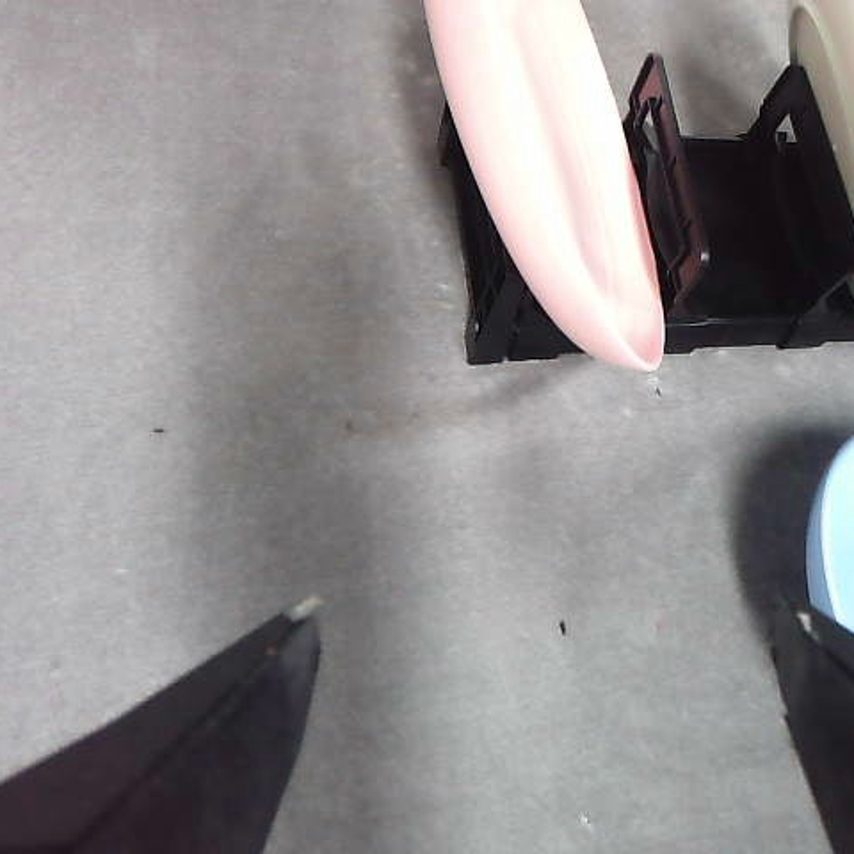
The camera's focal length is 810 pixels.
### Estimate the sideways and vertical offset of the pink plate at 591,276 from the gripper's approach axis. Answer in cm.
1.3 right / 2.5 up

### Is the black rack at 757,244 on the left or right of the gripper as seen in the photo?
right

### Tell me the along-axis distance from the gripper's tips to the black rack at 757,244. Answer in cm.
31.5

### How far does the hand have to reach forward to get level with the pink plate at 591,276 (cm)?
16.0

